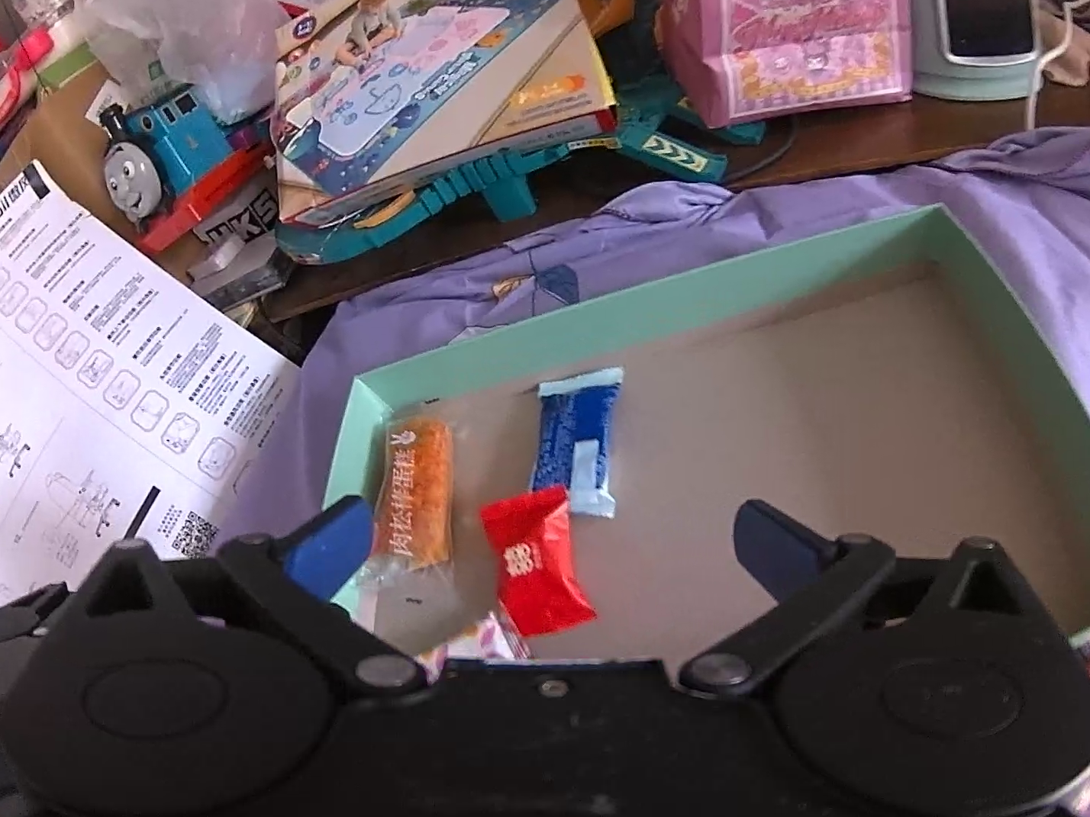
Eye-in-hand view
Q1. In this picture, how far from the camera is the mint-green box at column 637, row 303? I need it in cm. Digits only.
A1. 31.8

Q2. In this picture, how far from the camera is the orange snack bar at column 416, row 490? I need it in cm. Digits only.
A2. 31.0

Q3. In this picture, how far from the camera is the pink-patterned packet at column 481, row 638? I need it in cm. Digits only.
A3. 25.8

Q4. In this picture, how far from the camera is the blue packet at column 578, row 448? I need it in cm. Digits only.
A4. 30.5

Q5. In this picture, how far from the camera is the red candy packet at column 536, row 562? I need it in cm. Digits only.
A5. 26.4

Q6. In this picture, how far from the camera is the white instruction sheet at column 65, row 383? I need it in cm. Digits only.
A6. 42.8

